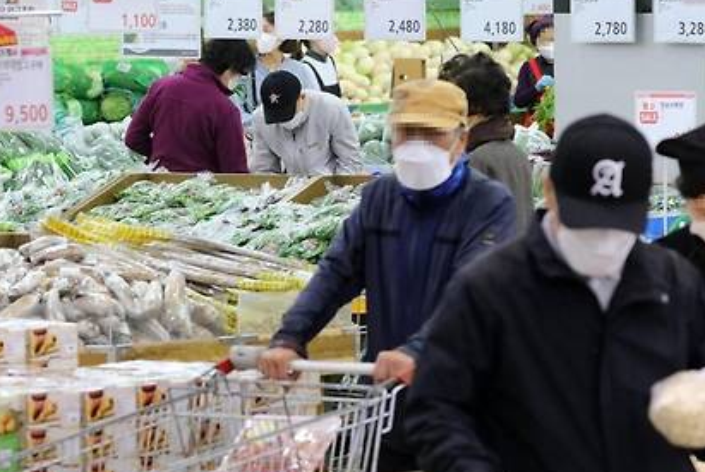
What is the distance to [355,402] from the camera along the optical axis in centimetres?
551

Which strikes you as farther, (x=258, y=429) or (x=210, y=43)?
(x=210, y=43)

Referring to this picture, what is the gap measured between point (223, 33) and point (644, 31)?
7.93 feet

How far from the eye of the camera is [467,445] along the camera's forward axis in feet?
12.9

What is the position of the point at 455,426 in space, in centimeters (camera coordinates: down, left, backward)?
(35, -19, -397)

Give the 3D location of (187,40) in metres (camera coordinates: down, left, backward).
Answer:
(-1.12, 0.94, -12.46)

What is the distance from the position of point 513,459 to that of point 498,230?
2066mm

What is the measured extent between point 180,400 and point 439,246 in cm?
87

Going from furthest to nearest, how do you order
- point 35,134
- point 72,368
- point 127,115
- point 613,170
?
point 127,115, point 35,134, point 72,368, point 613,170

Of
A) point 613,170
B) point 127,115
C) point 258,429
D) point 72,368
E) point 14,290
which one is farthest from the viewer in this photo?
point 127,115

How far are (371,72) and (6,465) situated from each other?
514 inches

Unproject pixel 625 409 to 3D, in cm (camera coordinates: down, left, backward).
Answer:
(32, -50, -395)

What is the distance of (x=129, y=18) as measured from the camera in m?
11.4

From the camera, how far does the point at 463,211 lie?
612cm

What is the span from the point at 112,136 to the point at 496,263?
11317 mm

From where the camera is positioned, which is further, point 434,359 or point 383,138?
point 383,138

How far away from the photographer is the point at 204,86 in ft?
40.8

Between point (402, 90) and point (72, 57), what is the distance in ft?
38.4

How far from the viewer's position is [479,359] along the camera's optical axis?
157 inches

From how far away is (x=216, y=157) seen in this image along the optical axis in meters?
12.7

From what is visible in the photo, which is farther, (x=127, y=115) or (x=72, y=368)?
(x=127, y=115)

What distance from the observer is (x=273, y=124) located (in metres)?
12.1

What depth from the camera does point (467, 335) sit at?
400 cm
